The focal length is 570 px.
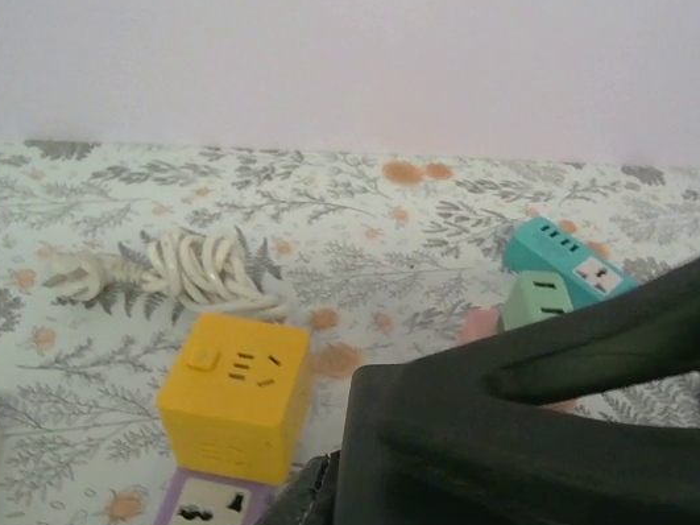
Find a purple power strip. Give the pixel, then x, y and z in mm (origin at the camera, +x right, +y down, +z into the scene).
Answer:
[202,519], at (-72, 128, 289)

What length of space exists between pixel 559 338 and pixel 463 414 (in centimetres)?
1.9

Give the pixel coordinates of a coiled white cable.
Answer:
(173, 268)

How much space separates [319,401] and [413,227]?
0.201 m

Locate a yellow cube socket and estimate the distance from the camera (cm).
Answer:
(236,393), 27.2 cm

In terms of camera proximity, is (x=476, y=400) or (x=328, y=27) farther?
(x=328, y=27)

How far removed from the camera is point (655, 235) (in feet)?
1.827

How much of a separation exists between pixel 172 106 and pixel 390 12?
0.211m

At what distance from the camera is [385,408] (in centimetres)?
7.8

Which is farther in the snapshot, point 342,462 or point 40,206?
point 40,206

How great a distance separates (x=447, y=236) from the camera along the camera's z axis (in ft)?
1.684

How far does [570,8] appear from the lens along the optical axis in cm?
50.7

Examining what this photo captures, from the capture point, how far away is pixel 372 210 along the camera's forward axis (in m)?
0.527

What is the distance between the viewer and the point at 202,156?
55.3 cm

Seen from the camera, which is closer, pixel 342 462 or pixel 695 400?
pixel 342 462

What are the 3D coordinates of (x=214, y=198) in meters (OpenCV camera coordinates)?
(-0.115, -0.055, 0.512)

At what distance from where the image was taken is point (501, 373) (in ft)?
0.250

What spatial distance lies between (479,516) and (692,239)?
1.970ft

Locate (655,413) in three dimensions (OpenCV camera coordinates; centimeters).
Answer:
(22.8, 11.3, 39.8)

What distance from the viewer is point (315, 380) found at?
0.389 metres
